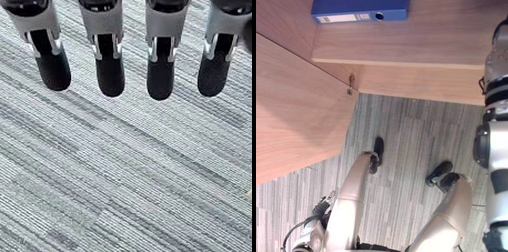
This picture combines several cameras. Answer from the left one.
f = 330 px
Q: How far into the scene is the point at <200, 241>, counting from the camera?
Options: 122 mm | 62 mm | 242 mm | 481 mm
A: 481 mm
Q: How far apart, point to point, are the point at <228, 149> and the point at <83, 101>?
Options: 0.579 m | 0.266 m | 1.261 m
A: 0.266 m
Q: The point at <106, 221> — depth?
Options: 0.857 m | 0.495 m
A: 0.495 m
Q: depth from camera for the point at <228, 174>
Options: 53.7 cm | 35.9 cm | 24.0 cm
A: 53.7 cm
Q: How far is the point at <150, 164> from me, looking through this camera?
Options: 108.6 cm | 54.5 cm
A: 54.5 cm
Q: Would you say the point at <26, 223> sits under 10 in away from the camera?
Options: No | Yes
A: No
